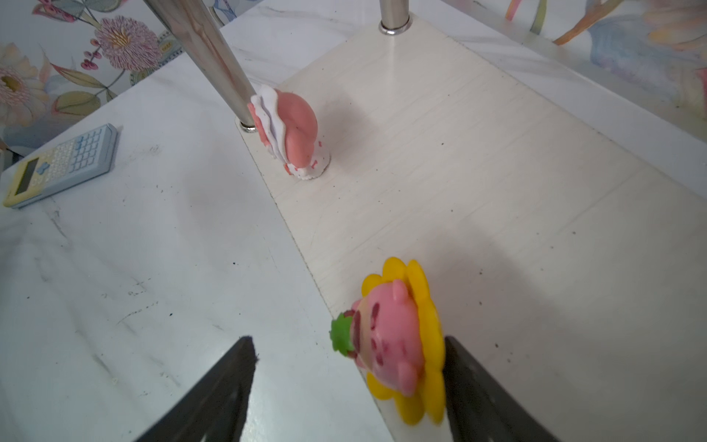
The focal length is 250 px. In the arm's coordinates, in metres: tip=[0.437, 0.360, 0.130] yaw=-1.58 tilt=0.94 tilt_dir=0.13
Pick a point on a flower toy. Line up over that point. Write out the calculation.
Flower toy: at (398, 336)
Where the gripper would land: (350, 352)
Error right in the picture ≈ 0.019 m
Error up in the picture ≈ 0.005 m
Picture right, in the arm's axes = (cos(yaw), sin(yaw)) = (cos(-1.58), sin(-1.58)) = (-0.009, -1.000)
Picture up, in the arm's axes = (-sin(yaw), cos(yaw)) = (1.000, -0.009)
Move = error right * picture right + error up * picture up = 0.019 * (-0.009, -1.000) + 0.005 * (1.000, -0.009) = (0.005, -0.019) m
Target = tip + move = (0.437, 0.360) + (0.005, -0.019) = (0.442, 0.341) m
Length of the move = sqrt(0.005^2 + (-0.019)^2) = 0.01965 m
Lined up to begin with (within 0.02 m)? 0.01965 < 0.02, so yes
